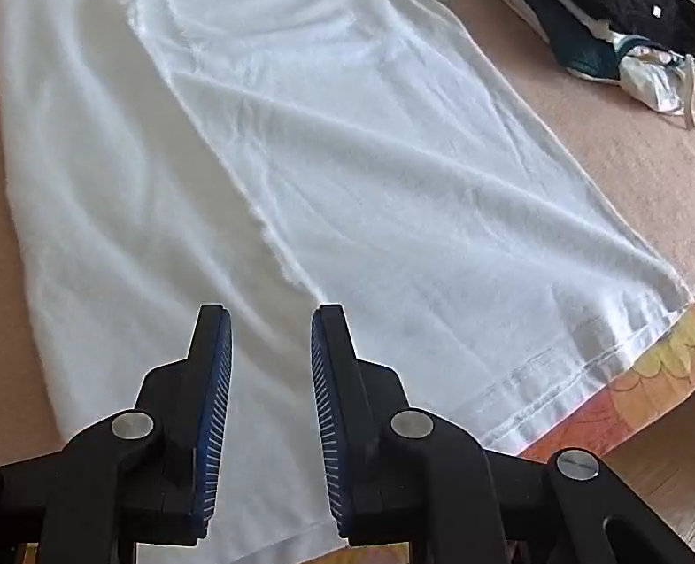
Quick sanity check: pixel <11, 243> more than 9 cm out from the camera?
Yep
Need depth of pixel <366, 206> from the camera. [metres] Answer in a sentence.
Relative to the camera, pixel <366, 206> sits at a depth of 0.260 m.
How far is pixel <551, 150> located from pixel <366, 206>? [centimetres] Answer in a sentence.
The 3D distance between pixel <551, 150> and pixel <366, 206> comes to 15.1 cm.
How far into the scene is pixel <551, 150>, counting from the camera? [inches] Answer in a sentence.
Relative to the camera, pixel <551, 150> sits at a depth of 13.0 in.
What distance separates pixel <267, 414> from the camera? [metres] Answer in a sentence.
Pixel <267, 414> appears at a camera distance of 0.193 m.
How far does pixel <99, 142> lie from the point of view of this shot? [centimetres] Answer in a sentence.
The range from the camera to pixel <99, 142> is 23.1 cm.
